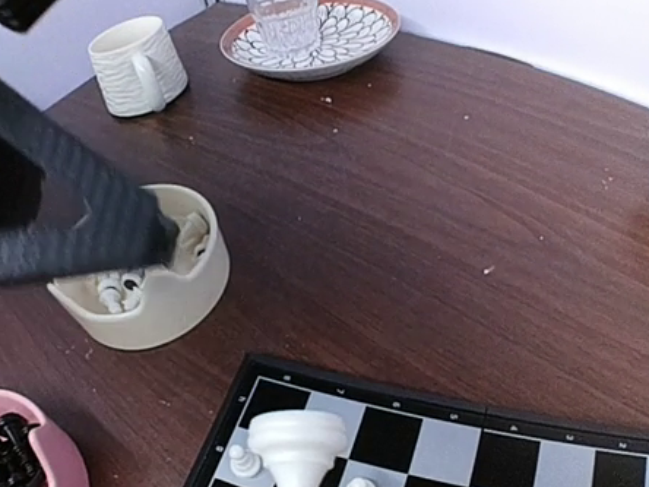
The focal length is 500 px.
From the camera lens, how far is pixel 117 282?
330 mm

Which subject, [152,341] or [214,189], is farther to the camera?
[214,189]

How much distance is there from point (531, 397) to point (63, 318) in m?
0.331

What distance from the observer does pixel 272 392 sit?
0.268 meters

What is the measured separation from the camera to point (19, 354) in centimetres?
32.2

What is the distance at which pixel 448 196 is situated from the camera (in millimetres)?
376

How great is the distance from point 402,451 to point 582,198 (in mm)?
249

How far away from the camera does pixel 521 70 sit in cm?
49.3

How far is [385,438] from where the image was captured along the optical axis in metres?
0.242

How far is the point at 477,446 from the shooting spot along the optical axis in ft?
0.762

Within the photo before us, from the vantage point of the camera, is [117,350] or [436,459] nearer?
[436,459]

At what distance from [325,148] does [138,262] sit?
0.351 metres

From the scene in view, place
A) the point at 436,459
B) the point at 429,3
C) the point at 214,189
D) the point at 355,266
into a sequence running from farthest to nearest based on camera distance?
the point at 429,3 > the point at 214,189 > the point at 355,266 > the point at 436,459

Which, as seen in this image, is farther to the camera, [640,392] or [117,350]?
[117,350]

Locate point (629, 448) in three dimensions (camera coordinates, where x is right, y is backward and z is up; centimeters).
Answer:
(16.4, -21.5, -10.7)

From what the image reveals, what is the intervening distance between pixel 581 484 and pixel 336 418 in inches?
7.72

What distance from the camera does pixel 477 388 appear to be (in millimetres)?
270

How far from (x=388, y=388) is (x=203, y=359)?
120 millimetres

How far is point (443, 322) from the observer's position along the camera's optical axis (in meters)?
0.303

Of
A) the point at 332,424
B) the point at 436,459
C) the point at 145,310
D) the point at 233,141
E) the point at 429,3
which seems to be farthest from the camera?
the point at 429,3

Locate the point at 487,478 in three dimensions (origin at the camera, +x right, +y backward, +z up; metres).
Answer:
(0.083, -0.220, -0.116)

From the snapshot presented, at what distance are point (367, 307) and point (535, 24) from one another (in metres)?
0.395

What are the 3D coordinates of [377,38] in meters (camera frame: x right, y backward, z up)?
(0.064, -0.538, 0.235)
